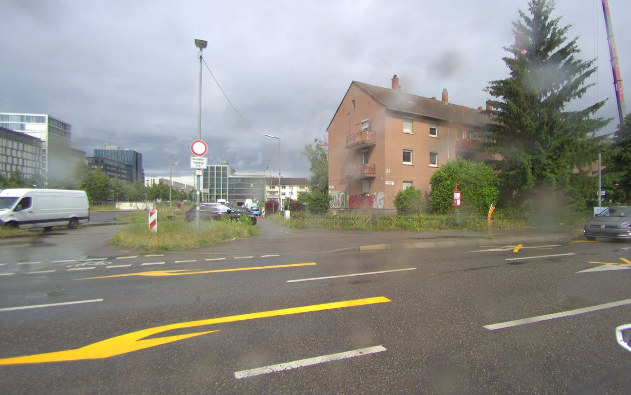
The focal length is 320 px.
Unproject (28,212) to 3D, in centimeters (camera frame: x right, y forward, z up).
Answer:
(-1697, 1894, -73)

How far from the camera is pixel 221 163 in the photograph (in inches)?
488

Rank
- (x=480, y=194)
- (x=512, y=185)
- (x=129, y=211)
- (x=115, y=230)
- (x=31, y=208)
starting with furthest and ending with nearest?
1. (x=129, y=211)
2. (x=512, y=185)
3. (x=480, y=194)
4. (x=31, y=208)
5. (x=115, y=230)

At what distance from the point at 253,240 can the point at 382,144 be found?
19.5m

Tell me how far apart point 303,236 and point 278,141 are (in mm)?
17898

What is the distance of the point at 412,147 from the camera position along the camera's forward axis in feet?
97.9

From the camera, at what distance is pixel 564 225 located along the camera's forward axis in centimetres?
1749

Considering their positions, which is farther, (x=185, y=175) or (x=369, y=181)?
(x=369, y=181)

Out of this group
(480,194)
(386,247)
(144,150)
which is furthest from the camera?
(480,194)

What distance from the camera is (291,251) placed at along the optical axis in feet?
31.5

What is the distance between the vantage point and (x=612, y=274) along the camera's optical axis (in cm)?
643

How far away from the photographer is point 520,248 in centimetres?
983

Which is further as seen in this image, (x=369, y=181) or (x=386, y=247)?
(x=369, y=181)

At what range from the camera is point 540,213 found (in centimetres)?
2095

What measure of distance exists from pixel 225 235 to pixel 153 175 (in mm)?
3252

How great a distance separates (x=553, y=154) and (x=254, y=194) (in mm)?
58706

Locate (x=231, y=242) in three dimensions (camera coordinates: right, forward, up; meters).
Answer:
(-3.08, 11.49, -1.44)

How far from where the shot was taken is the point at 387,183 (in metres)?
28.4

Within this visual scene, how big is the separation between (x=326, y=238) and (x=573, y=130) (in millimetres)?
22819

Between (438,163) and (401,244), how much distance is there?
23135 millimetres

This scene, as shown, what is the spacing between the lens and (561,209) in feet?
79.5

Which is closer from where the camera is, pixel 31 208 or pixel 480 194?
pixel 31 208

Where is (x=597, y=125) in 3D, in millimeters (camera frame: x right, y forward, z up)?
(21186, 24550, 5390)
